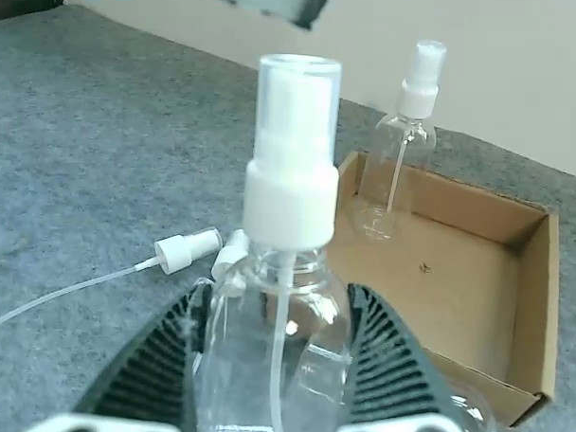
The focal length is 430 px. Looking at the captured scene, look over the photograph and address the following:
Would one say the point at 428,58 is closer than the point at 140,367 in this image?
No

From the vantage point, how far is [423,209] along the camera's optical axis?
0.35 metres

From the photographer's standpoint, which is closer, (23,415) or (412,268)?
(23,415)

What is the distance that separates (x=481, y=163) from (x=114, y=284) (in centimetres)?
35.3

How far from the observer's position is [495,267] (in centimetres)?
31.5

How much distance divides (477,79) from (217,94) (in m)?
0.28

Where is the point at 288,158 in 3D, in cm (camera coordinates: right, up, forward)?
(0.0, 1.2, 8.6)

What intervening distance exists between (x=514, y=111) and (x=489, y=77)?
4.3cm

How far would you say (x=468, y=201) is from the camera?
0.33 m

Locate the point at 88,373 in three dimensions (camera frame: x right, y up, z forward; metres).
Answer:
(-0.108, -0.086, 0.235)

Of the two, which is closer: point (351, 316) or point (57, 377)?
point (351, 316)

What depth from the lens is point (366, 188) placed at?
32.4 cm

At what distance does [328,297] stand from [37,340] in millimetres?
215

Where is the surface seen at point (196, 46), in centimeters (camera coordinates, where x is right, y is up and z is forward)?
(-12.8, 23.7, 60.1)

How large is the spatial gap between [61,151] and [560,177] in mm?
476

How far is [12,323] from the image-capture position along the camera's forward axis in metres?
0.25

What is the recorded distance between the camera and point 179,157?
1.307ft

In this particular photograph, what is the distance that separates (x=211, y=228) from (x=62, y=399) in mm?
134

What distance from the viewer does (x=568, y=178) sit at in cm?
42.2

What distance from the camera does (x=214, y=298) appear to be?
110 mm

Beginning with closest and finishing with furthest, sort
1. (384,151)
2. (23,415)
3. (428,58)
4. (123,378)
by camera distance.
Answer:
(123,378)
(23,415)
(428,58)
(384,151)

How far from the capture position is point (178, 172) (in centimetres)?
37.9

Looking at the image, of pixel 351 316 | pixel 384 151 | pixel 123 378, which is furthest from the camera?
pixel 384 151
